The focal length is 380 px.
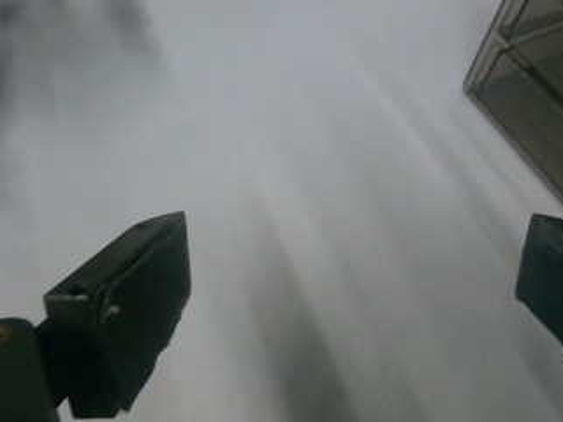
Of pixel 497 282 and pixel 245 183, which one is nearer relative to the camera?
pixel 497 282

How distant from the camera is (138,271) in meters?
0.065

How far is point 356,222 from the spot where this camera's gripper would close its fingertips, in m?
0.059

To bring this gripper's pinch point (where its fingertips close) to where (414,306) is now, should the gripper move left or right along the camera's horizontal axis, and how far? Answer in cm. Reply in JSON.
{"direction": "right", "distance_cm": 3.5}

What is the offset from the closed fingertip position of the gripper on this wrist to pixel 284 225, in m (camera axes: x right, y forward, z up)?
(-0.017, 0.059, 0.000)

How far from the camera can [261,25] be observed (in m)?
0.230

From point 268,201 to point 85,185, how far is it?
8.6cm

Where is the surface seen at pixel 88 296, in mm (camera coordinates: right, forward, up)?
(-27, 57, -12)

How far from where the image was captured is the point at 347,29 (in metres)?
0.225

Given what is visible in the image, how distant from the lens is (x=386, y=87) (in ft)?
0.666

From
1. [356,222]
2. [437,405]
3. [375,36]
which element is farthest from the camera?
[375,36]

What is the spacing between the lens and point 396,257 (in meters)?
0.159

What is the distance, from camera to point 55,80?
21.9 cm

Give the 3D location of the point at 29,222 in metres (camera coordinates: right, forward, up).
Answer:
(-0.112, 0.180, -0.005)

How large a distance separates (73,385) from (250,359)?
0.094m

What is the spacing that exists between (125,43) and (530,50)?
0.694ft

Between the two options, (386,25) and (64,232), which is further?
(386,25)

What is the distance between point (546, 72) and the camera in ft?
0.488

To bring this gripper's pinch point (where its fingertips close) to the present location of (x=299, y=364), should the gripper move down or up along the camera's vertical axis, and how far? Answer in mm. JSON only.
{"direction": "down", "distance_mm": 51}

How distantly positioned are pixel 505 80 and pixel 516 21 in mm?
26

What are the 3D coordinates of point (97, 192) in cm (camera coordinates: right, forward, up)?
(-8.4, 18.4, 0.9)

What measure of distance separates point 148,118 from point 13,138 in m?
0.067

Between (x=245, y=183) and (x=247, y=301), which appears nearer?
(x=247, y=301)

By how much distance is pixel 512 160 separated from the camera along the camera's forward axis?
17.7 cm

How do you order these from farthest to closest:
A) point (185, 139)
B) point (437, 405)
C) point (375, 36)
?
point (375, 36)
point (185, 139)
point (437, 405)

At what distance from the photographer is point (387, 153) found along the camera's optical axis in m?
0.183

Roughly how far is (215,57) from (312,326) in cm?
15.8
